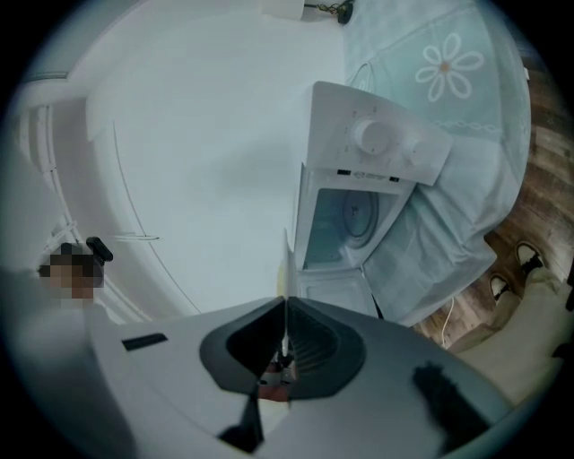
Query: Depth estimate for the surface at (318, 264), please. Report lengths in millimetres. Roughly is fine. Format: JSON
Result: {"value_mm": 425}
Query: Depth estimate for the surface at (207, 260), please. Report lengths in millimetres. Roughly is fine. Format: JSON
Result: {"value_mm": 919}
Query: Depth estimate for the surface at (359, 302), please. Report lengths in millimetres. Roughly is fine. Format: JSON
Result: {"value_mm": 353}
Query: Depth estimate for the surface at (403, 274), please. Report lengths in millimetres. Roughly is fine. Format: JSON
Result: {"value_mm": 251}
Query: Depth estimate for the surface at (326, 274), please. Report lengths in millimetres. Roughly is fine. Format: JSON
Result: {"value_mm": 405}
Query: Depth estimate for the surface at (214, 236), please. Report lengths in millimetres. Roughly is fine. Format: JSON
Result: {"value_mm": 811}
